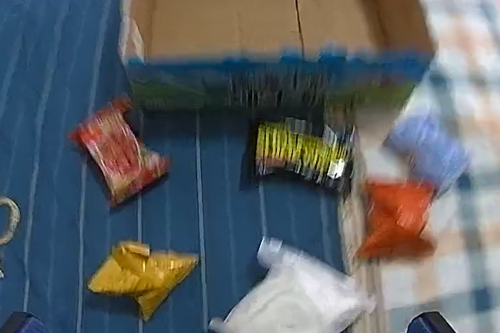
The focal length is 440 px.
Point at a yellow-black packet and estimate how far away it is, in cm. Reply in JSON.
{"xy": [301, 148], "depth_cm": 47.1}
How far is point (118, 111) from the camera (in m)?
0.490
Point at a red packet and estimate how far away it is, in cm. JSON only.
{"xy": [120, 158], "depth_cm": 46.2}
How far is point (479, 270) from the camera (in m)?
0.442
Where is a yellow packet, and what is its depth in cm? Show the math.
Pixel: (145, 275)
Endpoints: (112, 250), (169, 293)
Apparent size = √((169 - 112)² + (293 - 250)²) = 71 px
Physical size ≈ 7.1 cm
Depth = focal length · physical size / apparent size = 440 · 7.1 / 71 = 44.0 cm
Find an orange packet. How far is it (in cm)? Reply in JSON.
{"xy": [397, 219], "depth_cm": 43.9}
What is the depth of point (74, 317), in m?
0.416
